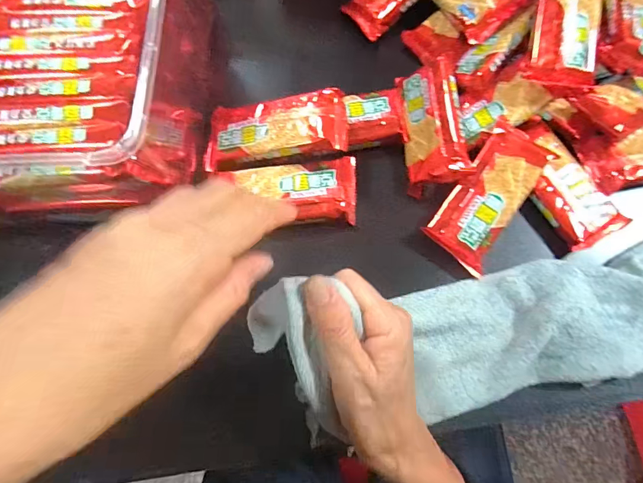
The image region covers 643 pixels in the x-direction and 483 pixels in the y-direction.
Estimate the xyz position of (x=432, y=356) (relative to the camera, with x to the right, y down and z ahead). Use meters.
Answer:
(0.084, 0.086, 0.292)

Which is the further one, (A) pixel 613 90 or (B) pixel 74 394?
(A) pixel 613 90

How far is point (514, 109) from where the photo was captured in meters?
0.321

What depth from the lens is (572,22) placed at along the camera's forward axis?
11.75 inches

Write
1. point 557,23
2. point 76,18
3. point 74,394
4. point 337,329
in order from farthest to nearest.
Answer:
1. point 557,23
2. point 76,18
3. point 337,329
4. point 74,394

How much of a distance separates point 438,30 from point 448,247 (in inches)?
8.69

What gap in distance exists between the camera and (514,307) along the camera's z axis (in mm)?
293

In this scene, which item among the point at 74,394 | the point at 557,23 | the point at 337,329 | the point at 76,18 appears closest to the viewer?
the point at 74,394

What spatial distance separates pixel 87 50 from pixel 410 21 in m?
0.300

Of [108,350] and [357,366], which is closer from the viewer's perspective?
[108,350]

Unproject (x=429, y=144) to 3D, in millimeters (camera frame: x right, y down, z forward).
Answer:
(92, -82, 322)

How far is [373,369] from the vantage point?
0.226m

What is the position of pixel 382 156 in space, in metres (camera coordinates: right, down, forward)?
(0.056, -0.077, 0.350)

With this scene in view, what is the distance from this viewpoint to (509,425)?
93.5 centimetres

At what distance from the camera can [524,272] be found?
0.978ft

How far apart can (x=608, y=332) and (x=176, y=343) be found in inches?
11.28

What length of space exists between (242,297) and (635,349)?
0.288 meters

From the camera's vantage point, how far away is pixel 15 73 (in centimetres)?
26.5

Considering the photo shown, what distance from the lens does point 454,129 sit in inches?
12.31

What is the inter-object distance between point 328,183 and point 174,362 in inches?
8.14

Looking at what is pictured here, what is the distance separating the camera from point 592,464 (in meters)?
0.892

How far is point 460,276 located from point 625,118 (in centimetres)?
19.5
